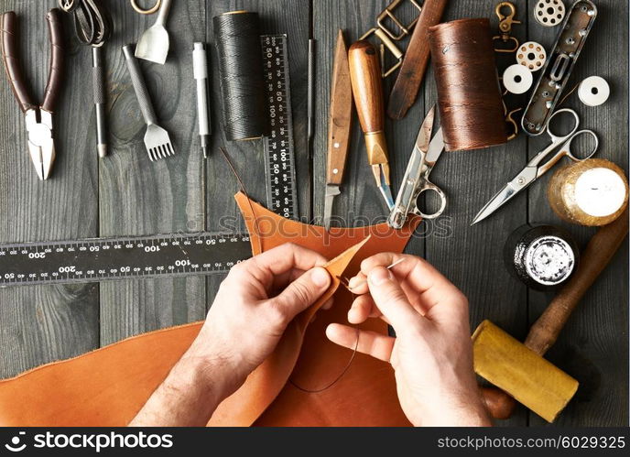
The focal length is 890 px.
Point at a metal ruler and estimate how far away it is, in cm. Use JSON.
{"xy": [279, 128], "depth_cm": 76.9}
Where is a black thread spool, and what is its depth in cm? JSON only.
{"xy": [241, 75], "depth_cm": 74.3}
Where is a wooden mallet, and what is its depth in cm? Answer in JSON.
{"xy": [542, 335], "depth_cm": 74.7}
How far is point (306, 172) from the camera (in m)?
0.771
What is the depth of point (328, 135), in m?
0.769
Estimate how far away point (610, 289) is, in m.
0.778
